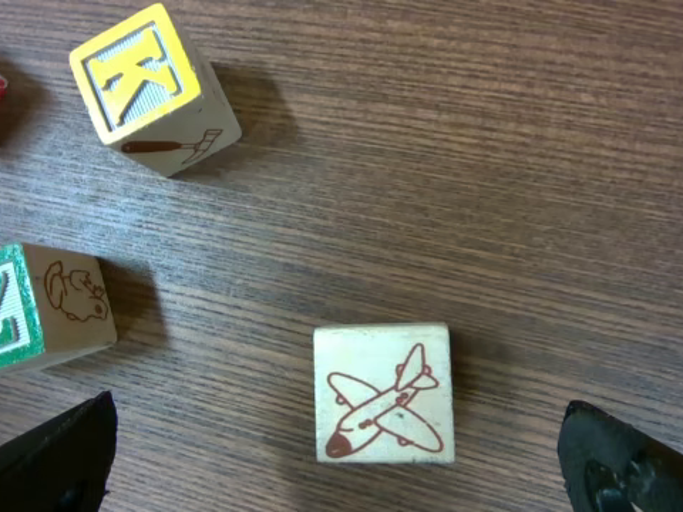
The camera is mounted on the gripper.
[request] Tell me how far into the scene the point at (568, 208) sits, measured from the camera. [centimeters] Return JSON.
[reply] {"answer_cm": 12.9}
[request] How far into the scene is the point at (474, 160), counting from the camera, in centimeters? Return JSON.
[reply] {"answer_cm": 13.3}
[request] Now find how far the point at (305, 471) is from the point at (525, 248). [centimeters] Return JSON.
[reply] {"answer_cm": 8.8}
[request] depth from camera for the point at (525, 248)
[centimeters] Return JSON.
[reply] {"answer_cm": 12.9}
[request] Estimate the real-world distance between the point at (568, 208) and the point at (312, 396). [centimeters] Return JSON.
[reply] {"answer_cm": 8.9}
